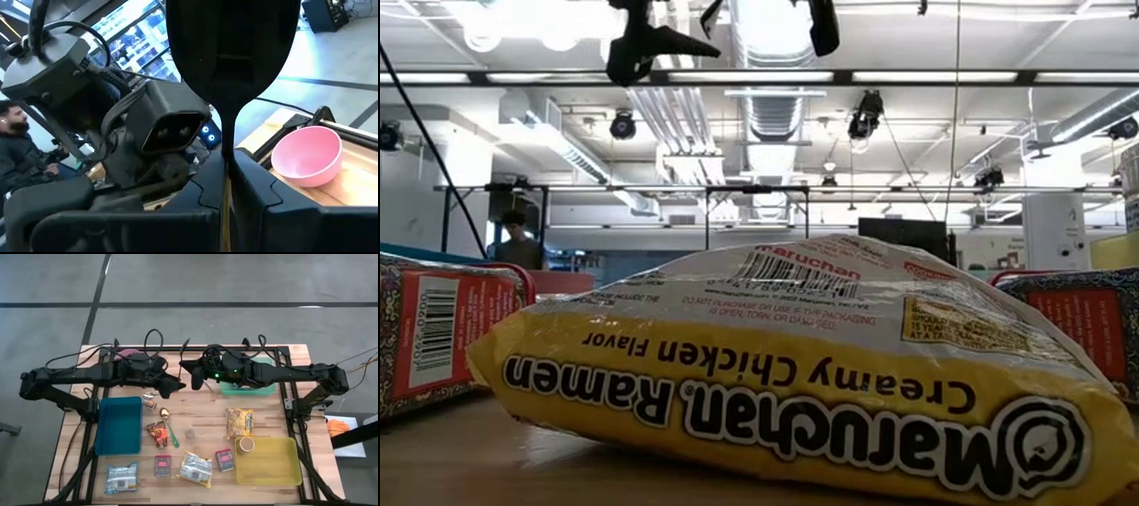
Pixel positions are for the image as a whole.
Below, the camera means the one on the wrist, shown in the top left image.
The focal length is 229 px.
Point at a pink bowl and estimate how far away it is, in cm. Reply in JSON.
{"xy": [308, 155], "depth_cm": 53.3}
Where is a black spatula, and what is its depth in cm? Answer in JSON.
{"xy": [227, 63], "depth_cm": 8.9}
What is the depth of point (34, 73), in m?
0.15
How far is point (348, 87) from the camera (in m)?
2.00
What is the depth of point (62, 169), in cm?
163.9
